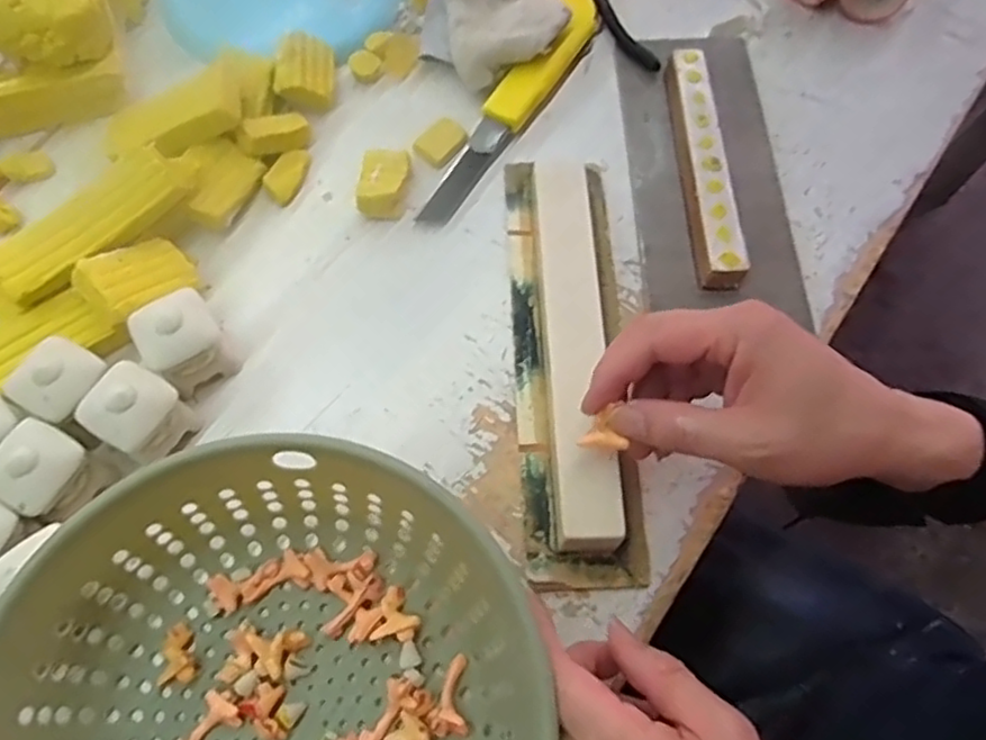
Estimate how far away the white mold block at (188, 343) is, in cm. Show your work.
Endpoints: (140, 308), (190, 398)
Actual size ~ 5.7 cm
Size in the image = sqrt((190 - 140)**2 + (398 - 308)**2) = 103 px
Focal length ~ 720 px
Distance = focal length * actual size / size in the image = 720 * 5.7 / 103 = 39.8 cm
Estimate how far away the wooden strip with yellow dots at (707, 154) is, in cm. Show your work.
Endpoints: (678, 49), (727, 290)
Actual size ~ 15.9 cm
Size in the image = sqrt((727 - 678)**2 + (290 - 49)**2) = 246 px
Distance = focal length * actual size / size in the image = 720 * 15.9 / 246 = 46.5 cm
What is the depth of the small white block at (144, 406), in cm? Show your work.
Endpoints: (97, 381), (175, 446)
Actual size ~ 5.4 cm
Size in the image = sqrt((175 - 97)**2 + (446 - 381)**2) = 102 px
Distance = focal length * actual size / size in the image = 720 * 5.4 / 102 = 38.1 cm
